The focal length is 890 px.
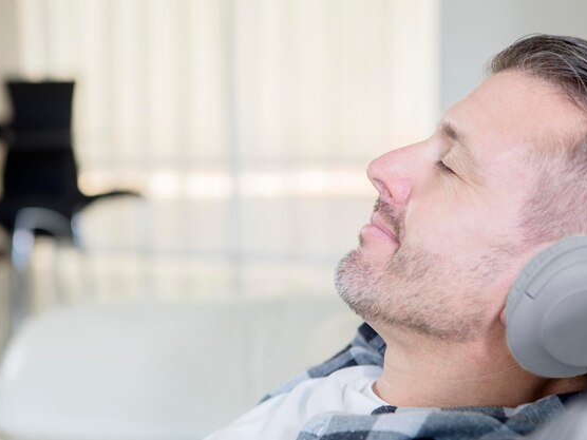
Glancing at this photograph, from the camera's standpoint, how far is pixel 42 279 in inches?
207

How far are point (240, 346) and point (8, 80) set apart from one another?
3.80 m

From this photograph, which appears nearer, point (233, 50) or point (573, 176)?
point (573, 176)

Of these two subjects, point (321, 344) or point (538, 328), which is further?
point (321, 344)

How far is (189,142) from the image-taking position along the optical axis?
573 cm

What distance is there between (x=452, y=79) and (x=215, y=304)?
107 cm

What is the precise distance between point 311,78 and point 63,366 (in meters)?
4.15

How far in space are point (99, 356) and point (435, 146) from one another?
0.68 m

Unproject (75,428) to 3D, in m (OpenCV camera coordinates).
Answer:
(-0.33, 0.32, 1.35)

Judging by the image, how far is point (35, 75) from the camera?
6.06 meters

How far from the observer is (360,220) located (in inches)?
212

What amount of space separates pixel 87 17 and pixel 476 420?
5527 mm

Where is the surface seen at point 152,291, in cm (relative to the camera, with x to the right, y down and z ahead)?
(-76, 39, 479)

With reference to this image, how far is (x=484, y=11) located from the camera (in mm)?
2065

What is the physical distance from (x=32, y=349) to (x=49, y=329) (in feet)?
0.14

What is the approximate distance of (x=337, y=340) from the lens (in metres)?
1.33

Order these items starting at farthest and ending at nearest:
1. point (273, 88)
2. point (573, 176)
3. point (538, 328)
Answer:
1. point (273, 88)
2. point (573, 176)
3. point (538, 328)

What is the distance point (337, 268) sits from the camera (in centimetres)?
96

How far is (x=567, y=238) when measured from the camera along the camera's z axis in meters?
0.69

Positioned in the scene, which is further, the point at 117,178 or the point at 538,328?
the point at 117,178

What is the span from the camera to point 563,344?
26.9 inches

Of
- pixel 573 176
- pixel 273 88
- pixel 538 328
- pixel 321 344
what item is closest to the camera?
pixel 538 328

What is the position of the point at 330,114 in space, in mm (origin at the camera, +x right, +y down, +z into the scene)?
(226, -636, 5359)
